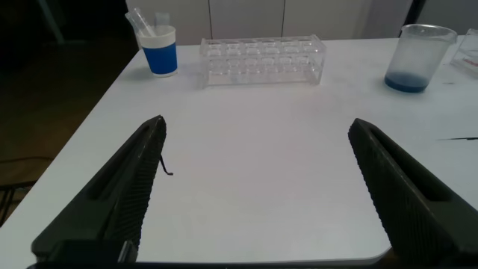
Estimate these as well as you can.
The width across the blue-and-white paper cup works out to 6.4 cm.
The span of the blue-and-white paper cup along its longest direction is 10.4 cm.
The blue-and-white paper cup lies at roughly 48.1 cm from the camera.
